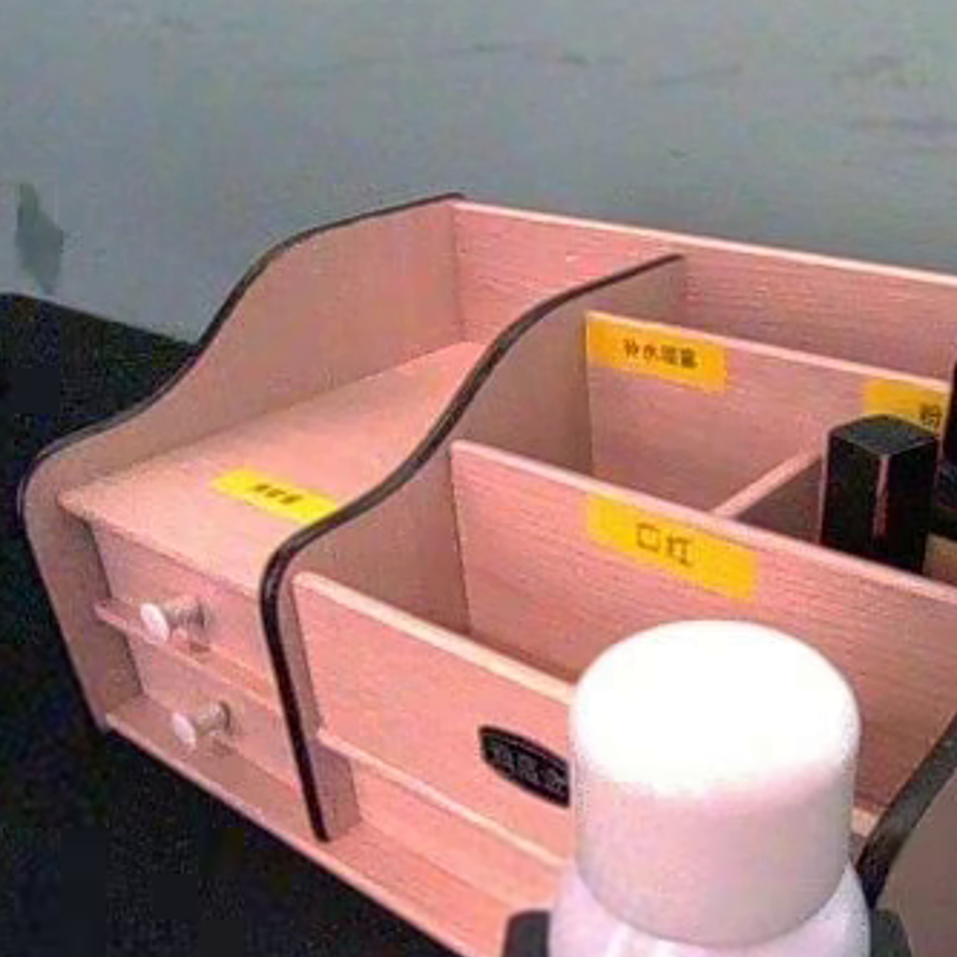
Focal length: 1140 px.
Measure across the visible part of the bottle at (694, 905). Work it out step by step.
True span ≈ 3.8 cm
Endpoints: (554, 912), (864, 898)
Span in pixels = √((864 - 554)² + (912 - 898)²) = 310 px
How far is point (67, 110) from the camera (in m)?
0.700
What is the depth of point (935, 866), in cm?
20.7
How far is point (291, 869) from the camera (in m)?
0.318
